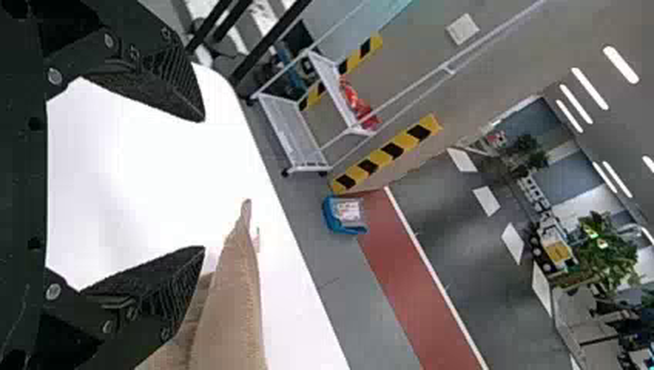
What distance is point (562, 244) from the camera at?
The camera is 704 centimeters from point (562, 244).
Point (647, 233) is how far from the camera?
1014 centimeters or so.
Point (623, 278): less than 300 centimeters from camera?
No.
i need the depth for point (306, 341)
Somewhere near 37 centimeters.
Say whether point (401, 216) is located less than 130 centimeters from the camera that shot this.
No.
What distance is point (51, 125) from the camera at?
The camera is 29 centimeters from point (51, 125).
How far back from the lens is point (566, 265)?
Point (566, 265) sits about 710 centimeters away.
